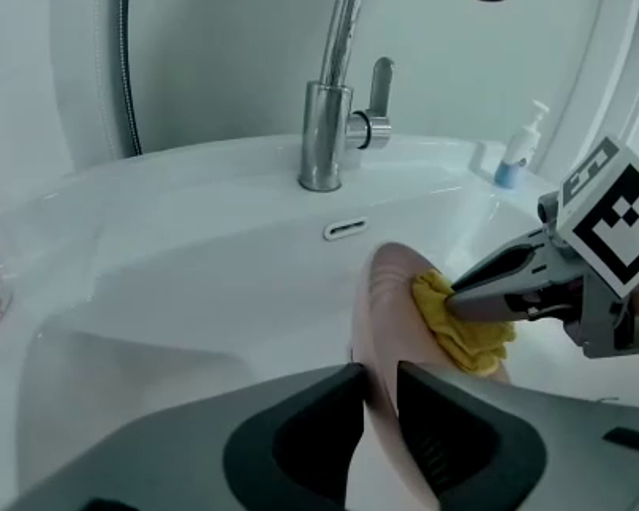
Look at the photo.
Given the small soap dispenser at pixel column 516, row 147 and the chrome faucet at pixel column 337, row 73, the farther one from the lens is the small soap dispenser.
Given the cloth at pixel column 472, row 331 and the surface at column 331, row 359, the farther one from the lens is the surface at column 331, row 359.
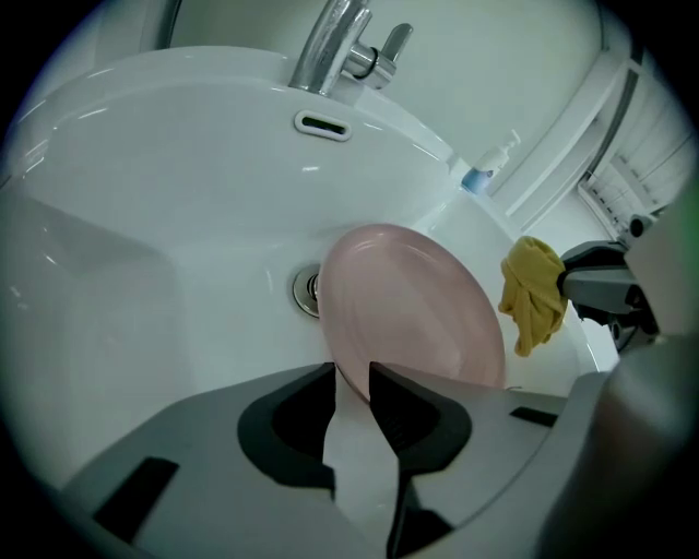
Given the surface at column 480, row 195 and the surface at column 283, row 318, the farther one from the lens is the surface at column 480, row 195.
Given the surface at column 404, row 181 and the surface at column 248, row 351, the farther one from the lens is the surface at column 404, row 181.
